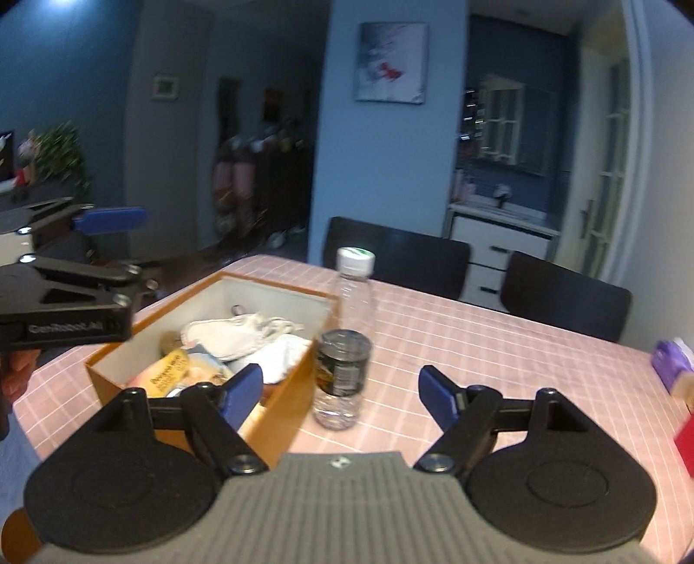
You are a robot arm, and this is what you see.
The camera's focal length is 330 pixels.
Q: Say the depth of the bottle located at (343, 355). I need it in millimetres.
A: About 348 millimetres from the camera.
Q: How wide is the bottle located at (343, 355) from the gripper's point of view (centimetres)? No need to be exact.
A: About 5 centimetres across.
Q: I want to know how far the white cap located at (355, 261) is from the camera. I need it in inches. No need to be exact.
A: 13 inches.
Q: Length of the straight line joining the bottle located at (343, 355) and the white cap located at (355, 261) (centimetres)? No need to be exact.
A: Close to 10 centimetres.
